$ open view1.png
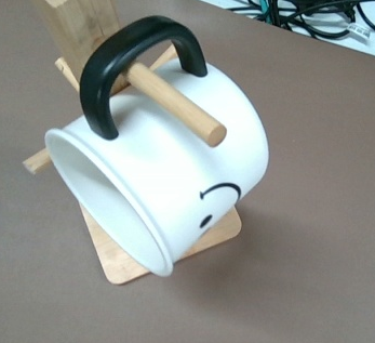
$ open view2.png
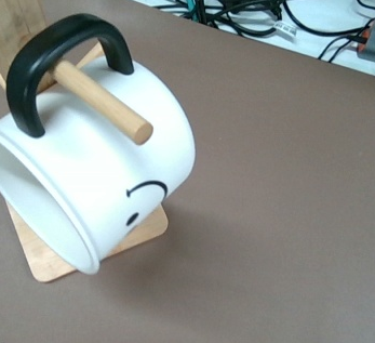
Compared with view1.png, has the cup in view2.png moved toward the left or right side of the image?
left

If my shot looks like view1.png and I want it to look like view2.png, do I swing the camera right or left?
right

